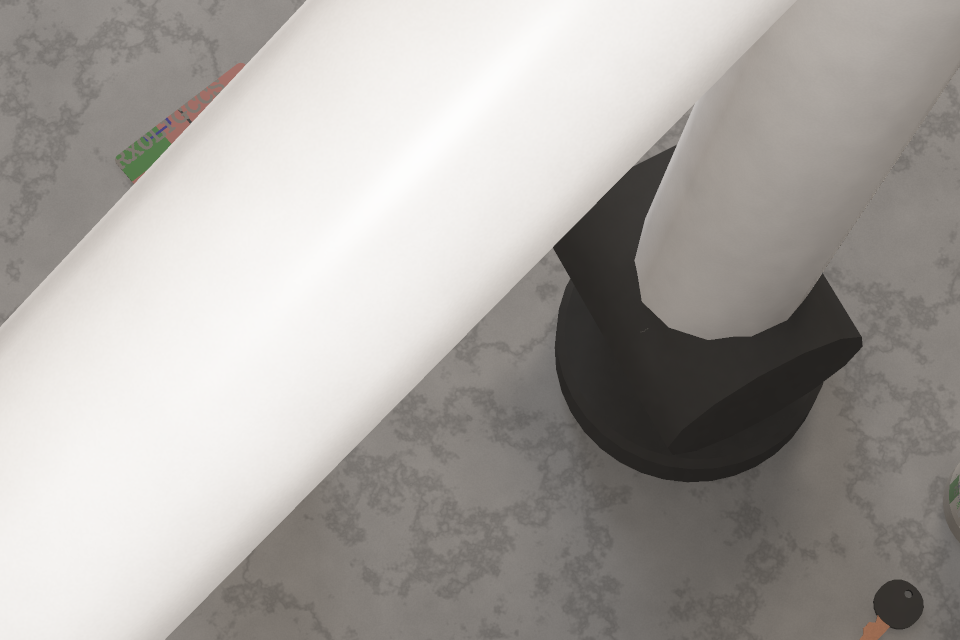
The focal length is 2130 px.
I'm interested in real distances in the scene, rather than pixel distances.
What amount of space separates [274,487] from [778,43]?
0.311m

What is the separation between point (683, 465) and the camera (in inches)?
40.28

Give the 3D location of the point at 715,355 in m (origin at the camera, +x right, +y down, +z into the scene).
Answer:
(0.103, 0.015, 0.927)

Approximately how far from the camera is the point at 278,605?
1.036 m

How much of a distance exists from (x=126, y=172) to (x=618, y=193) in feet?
0.953

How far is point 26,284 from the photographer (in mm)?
1087

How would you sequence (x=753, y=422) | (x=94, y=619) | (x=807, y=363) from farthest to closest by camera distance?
(x=753, y=422)
(x=807, y=363)
(x=94, y=619)

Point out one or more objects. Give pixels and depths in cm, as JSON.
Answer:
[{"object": "key", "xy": [894, 609], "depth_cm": 103.1}]

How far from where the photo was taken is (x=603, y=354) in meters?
1.037

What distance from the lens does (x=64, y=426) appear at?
1.504 feet

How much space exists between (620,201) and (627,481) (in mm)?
169

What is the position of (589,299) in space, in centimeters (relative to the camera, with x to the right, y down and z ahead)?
(5.0, -0.9, 97.5)

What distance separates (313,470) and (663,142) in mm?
658

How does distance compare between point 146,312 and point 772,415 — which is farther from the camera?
point 772,415

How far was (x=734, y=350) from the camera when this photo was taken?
0.924 meters

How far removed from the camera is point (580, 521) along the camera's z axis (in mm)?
1048

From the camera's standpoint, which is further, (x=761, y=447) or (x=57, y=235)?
(x=57, y=235)

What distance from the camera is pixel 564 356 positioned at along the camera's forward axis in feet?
3.407
